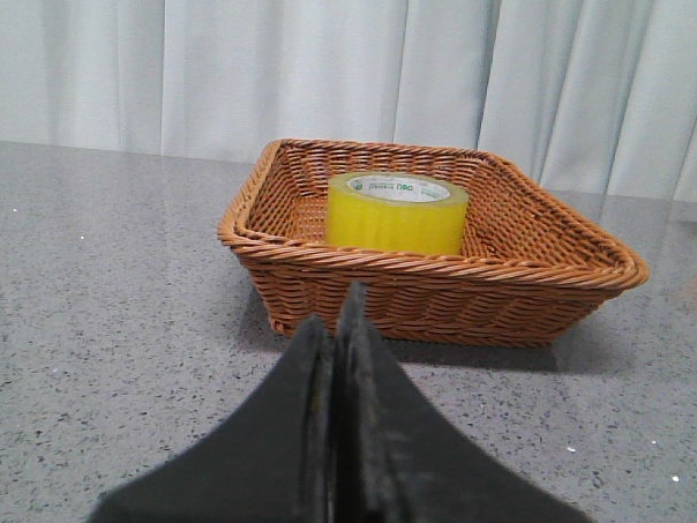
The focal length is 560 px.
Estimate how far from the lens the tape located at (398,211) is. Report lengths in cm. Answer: 39.8 centimetres
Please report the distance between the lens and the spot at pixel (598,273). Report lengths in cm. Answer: 30.0 centimetres
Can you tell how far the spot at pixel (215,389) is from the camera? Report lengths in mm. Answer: 286 millimetres
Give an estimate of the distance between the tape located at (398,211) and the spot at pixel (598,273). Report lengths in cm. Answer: 14.3 centimetres
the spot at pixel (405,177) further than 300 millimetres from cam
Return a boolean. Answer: true
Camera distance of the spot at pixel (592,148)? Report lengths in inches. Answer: 30.7 inches
